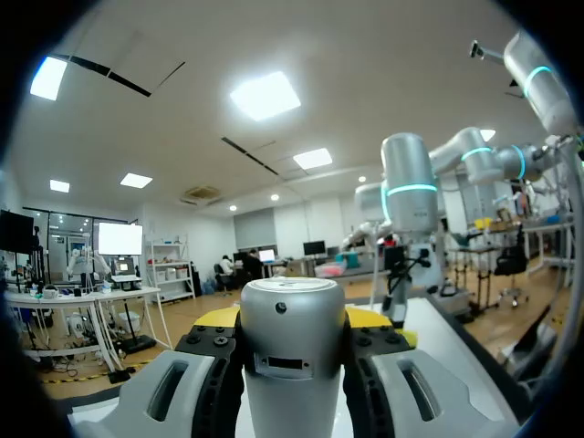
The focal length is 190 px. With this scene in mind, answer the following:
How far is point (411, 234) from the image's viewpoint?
0.289m

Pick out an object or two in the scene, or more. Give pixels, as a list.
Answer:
- probe (292,360)

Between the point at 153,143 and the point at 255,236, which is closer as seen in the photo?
the point at 153,143

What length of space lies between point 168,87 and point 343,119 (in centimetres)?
222.0

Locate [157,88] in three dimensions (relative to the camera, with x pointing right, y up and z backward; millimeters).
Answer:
(-1403, 1381, -1184)

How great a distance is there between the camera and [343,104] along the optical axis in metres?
2.009

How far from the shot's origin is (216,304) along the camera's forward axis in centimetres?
374.2

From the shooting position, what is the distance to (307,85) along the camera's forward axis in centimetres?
166.9

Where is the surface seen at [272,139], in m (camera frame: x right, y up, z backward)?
(-0.359, 1.285, -2.653)

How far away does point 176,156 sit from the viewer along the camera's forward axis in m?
2.491

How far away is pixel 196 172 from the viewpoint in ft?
10.328

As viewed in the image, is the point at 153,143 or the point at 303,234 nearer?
the point at 153,143

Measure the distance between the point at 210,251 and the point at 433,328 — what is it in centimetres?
601.5

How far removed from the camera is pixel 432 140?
2.769 meters

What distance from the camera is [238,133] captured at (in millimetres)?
2351

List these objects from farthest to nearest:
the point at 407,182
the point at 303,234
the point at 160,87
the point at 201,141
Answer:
the point at 303,234 > the point at 201,141 > the point at 160,87 > the point at 407,182

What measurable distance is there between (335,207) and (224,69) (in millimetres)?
4594

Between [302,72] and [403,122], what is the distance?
5.927 ft
